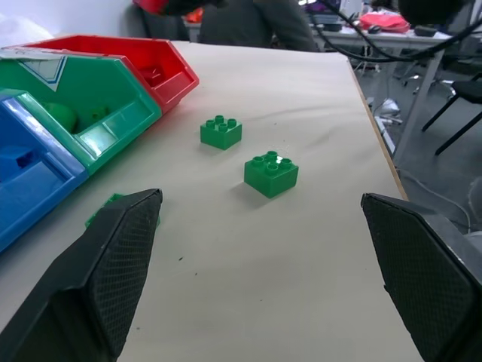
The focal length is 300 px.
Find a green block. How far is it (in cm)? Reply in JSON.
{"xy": [269, 173], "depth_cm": 23.1}
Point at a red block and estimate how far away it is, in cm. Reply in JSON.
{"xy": [171, 84], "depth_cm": 34.4}
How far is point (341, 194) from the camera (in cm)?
24.4
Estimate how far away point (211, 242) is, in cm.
19.4
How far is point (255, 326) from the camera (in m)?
0.146
